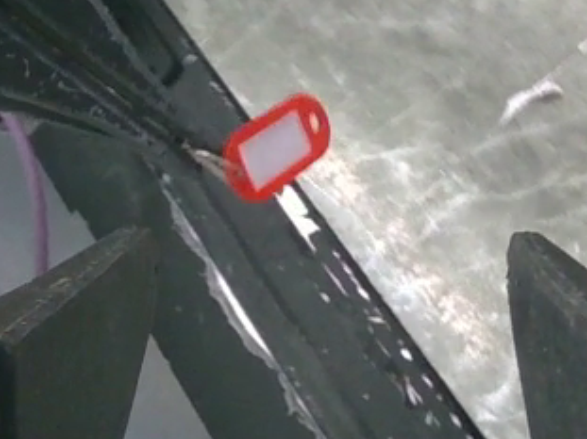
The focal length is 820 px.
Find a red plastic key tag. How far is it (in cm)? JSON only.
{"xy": [280, 142], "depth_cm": 23.9}
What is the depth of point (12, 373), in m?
0.09
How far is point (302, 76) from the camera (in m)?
0.45
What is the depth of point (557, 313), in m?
0.11
